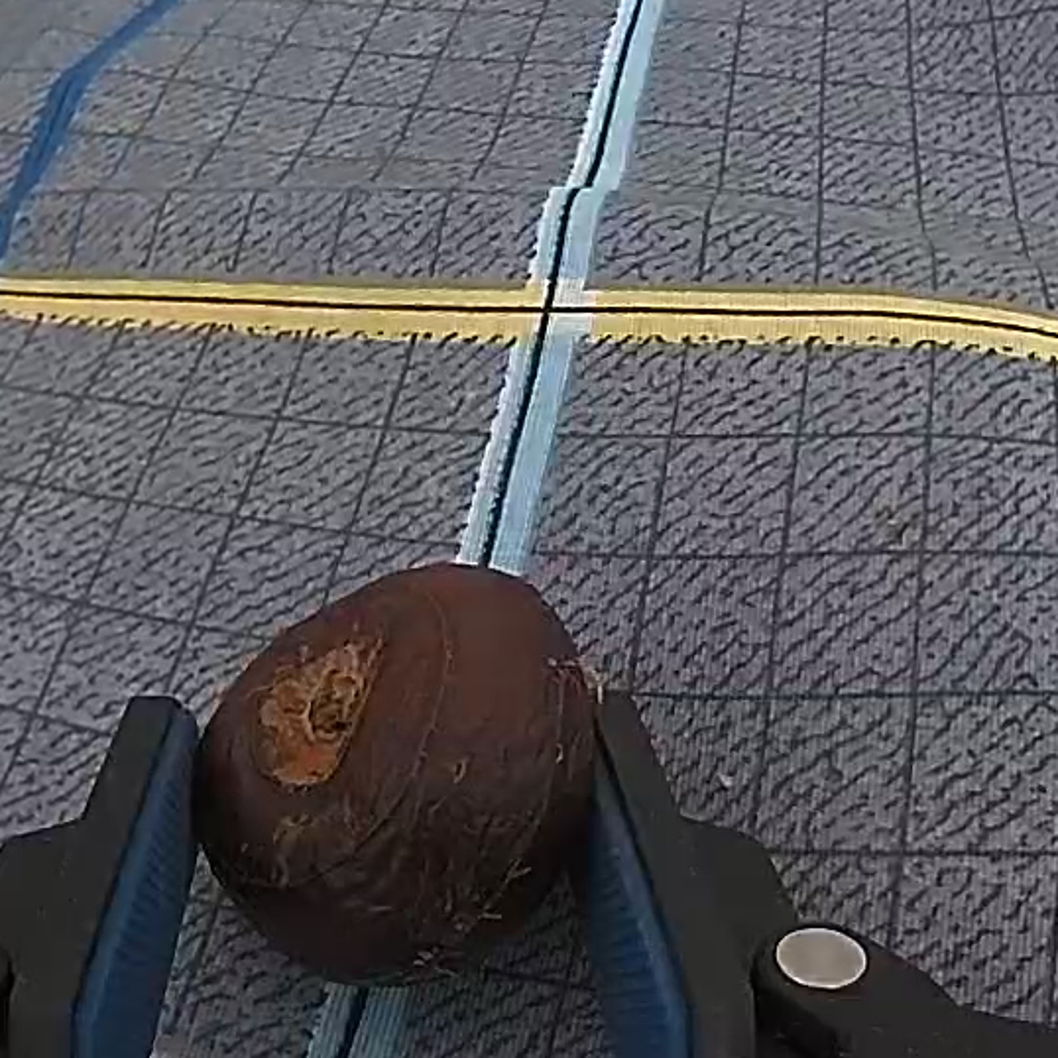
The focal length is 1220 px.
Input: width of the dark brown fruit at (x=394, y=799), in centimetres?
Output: About 3.9 cm, judging by the image.
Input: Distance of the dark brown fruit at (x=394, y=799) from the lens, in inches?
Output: 3.9 in, roughly.
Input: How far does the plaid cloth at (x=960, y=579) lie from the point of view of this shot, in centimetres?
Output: Somewhere near 13.1 cm.
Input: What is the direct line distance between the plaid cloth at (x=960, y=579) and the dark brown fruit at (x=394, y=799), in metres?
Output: Just about 0.077 m.
